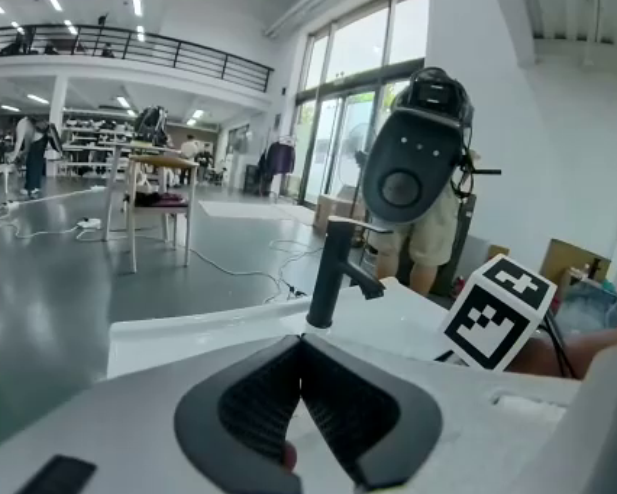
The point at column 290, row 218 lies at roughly 319.4 centimetres from the camera.
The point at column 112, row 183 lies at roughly 119.0 centimetres from the camera.
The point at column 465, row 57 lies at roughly 154.1 centimetres from the camera.
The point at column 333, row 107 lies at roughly 350.0 centimetres from the camera.
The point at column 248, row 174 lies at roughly 485.1 centimetres from the camera.
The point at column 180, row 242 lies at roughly 161.0 centimetres from the camera.
